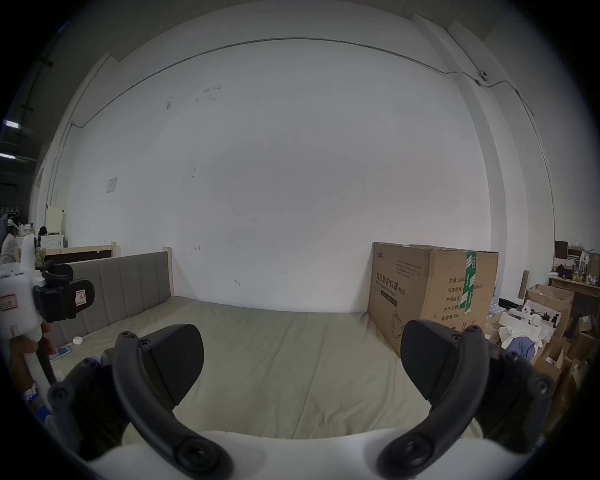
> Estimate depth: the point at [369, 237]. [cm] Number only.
115.2
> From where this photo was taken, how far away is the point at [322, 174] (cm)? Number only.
114.8
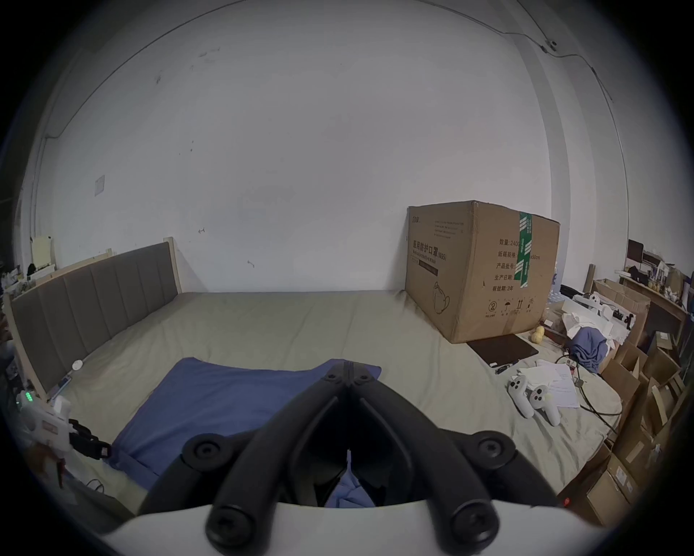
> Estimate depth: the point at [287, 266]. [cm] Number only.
116.4
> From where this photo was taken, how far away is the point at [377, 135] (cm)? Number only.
97.7
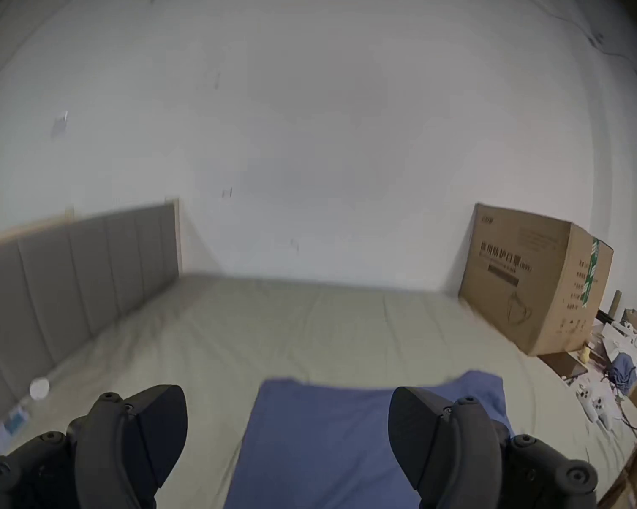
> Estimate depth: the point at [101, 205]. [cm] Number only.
102.2
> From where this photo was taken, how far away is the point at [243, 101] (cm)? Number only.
95.9
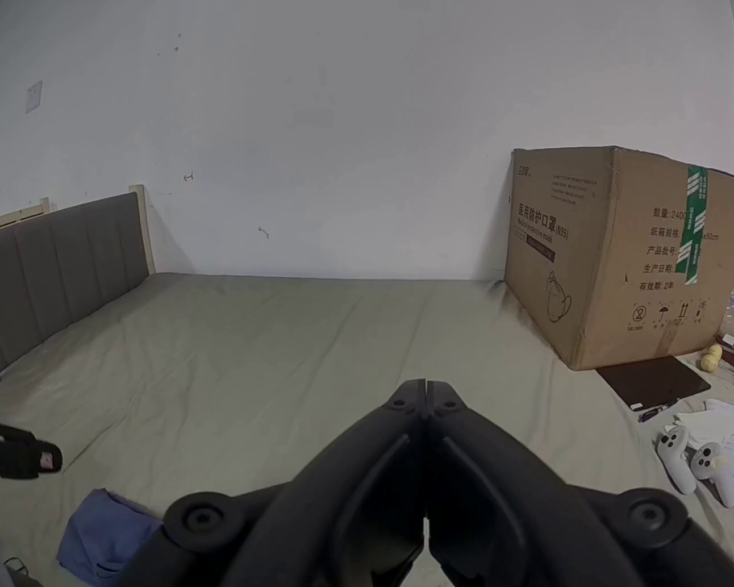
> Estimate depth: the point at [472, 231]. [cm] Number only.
112.4
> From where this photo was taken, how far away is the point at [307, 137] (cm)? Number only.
105.1
